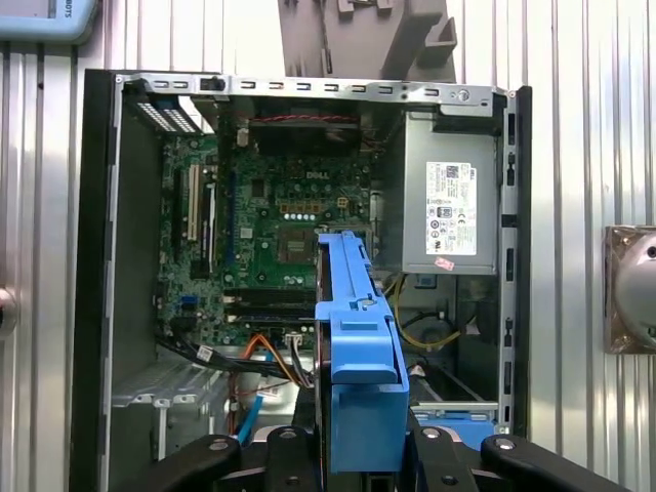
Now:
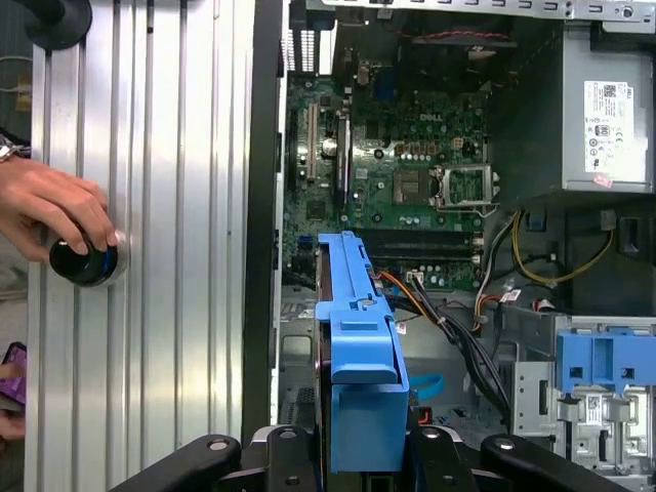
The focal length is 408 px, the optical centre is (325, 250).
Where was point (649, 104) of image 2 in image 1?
[492, 184]
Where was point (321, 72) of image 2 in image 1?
[205, 131]
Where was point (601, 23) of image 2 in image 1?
[438, 105]
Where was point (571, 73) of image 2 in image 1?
[413, 154]
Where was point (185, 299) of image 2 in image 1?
hidden
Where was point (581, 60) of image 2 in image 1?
[424, 141]
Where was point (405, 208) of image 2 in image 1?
[290, 267]
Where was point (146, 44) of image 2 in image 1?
[36, 101]
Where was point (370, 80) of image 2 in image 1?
[250, 142]
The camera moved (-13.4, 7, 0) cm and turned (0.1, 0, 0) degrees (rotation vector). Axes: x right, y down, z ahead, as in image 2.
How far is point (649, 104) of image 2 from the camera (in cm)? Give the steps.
Match in image 1: (492, 184)
Lens distortion: small
Without the rotation = (492, 184) rotated by (-0.1, 0, 0) degrees = (492, 185)
Disparity in x = 492 - 649 = -157 px
Pixels from centre = 492 - 325 = 167 px
Depth = (focal length · move right - pixels from centre · move ahead) / disparity = (408 · (-13.4) - 167 · 0) / (-157) = (-5467.2 - 0) / (-157) = -5467.2 / (-157) = 34.8 cm
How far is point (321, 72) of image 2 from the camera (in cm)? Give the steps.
Match in image 1: (205, 131)
Lens distortion: small
Without the rotation = (205, 131) rotated by (-0.1, 0, 0) degrees = (205, 132)
Disparity in x = 205 - 321 = -116 px
Pixels from centre = 205 - 325 = -120 px
Depth = (focal length · move right - pixels from centre · move ahead) / disparity = (408 · (-13.4) - (-120) · 0) / (-116) = (-5467.2 - 0) / (-116) = -5467.2 / (-116) = 47.1 cm
